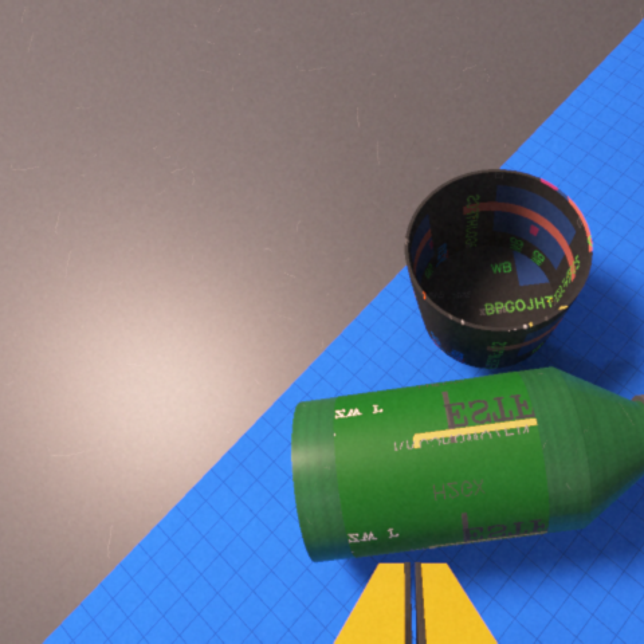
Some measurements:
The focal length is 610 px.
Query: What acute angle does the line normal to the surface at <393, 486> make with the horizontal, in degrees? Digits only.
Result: 68
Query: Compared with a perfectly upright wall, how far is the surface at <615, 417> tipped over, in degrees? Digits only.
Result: 57
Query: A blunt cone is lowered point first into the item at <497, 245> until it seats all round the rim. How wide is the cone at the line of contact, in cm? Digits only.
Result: 6.9
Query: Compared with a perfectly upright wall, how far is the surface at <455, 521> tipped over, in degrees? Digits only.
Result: 38
